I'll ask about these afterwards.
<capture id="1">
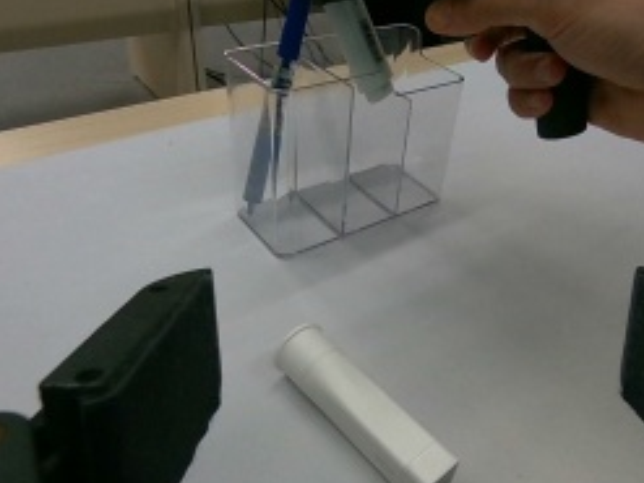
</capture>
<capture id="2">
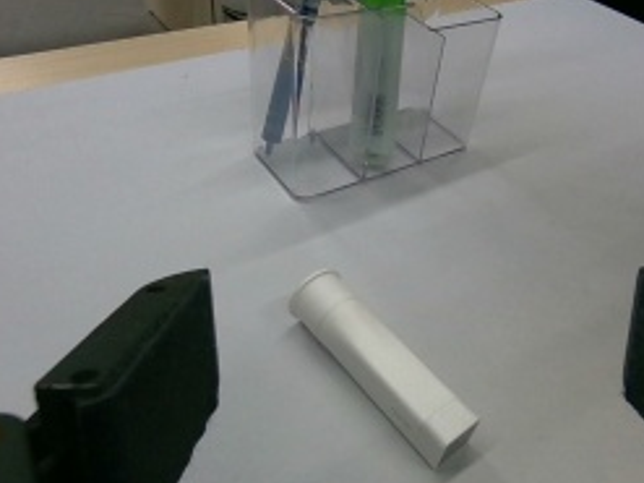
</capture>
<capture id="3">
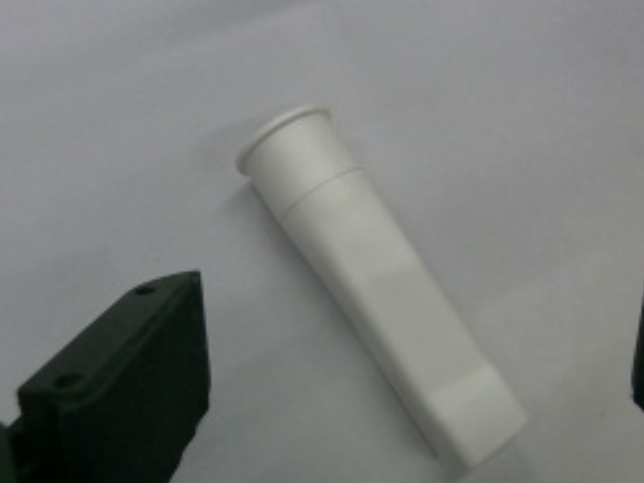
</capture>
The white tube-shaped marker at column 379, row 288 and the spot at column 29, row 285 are 8.2 cm apart.
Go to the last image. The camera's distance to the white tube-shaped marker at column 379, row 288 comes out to 12.5 cm.
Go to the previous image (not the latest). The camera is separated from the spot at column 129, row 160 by 33.7 cm.
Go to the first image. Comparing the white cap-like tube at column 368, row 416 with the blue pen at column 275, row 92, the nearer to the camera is the white cap-like tube.
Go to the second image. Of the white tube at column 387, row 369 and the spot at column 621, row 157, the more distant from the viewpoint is the spot at column 621, row 157.
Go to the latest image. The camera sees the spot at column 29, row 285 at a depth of 14.0 cm.
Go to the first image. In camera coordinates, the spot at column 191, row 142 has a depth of 43.8 cm.
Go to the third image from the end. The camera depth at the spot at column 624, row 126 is 24.0 cm.
